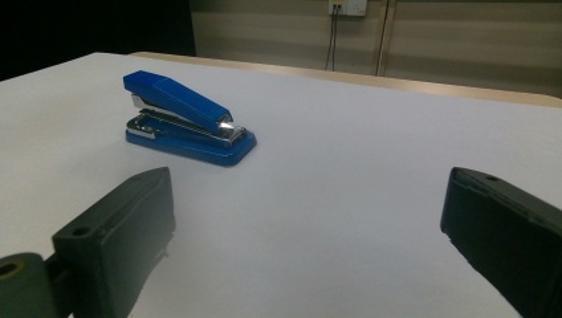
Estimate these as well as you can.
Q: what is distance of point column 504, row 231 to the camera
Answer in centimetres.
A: about 6.9 centimeters
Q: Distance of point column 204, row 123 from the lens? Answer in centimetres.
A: about 25.4 centimeters
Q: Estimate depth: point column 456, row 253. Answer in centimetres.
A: about 17.0 centimeters
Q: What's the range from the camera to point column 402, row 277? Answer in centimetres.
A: about 15.9 centimeters
